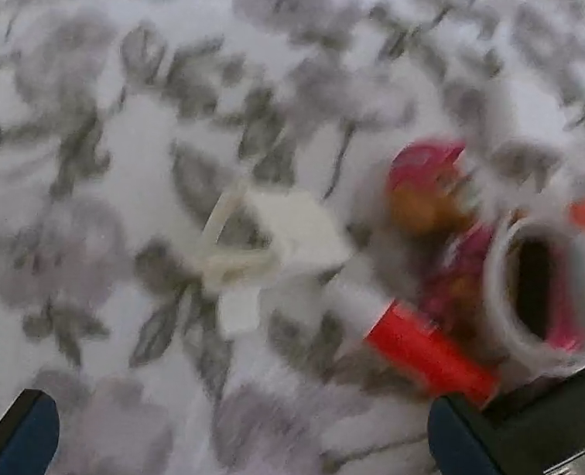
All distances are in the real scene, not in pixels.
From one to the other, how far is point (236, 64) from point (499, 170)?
14.3 centimetres

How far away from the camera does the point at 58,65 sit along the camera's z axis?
8.78 inches

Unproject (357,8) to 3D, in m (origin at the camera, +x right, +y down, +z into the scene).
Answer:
(0.041, -0.137, 0.260)

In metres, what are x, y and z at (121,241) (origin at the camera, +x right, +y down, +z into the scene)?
(-0.070, 0.001, 0.188)

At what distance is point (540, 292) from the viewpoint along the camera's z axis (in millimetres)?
163

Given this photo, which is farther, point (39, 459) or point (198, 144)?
point (198, 144)

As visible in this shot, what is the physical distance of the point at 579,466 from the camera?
169 mm

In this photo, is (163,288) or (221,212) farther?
(163,288)

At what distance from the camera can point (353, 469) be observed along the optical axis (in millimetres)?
162

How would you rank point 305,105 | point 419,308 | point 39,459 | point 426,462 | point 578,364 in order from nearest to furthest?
point 39,459 < point 578,364 < point 426,462 < point 419,308 < point 305,105

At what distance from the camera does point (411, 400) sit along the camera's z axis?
0.573ft

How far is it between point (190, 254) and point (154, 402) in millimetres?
61

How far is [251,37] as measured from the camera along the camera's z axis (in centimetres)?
24.1

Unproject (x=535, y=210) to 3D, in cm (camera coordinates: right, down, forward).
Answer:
(12.3, -1.5, 21.7)

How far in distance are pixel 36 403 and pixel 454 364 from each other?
0.135 metres

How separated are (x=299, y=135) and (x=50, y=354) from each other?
0.474ft

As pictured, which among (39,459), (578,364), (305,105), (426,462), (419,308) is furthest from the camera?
(305,105)

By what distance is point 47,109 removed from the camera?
21.1 centimetres

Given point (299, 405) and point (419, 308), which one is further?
point (419, 308)

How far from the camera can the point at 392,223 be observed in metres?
0.204

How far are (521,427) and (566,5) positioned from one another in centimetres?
33.0

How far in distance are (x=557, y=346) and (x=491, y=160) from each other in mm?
107

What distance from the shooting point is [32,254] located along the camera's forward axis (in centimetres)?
18.1
